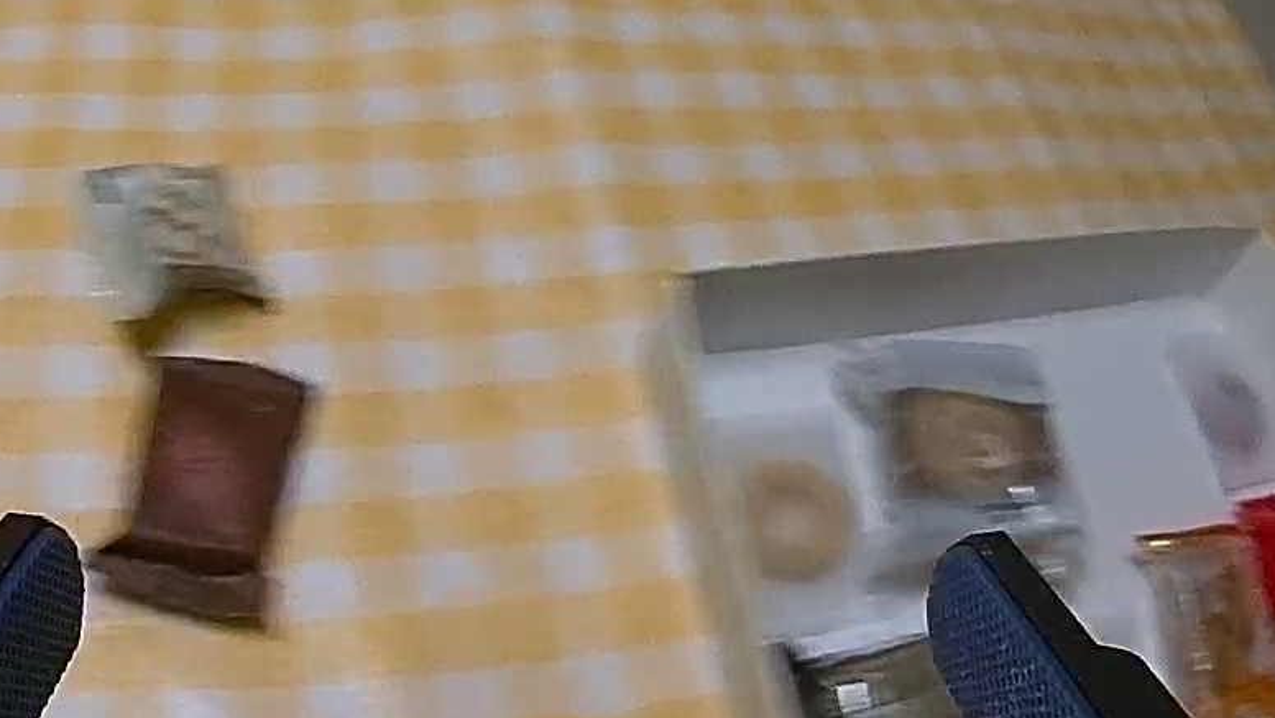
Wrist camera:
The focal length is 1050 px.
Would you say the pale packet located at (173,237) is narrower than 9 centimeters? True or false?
True.

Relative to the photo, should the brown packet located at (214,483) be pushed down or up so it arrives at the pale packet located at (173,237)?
Up.

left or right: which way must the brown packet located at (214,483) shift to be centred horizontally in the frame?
Right.

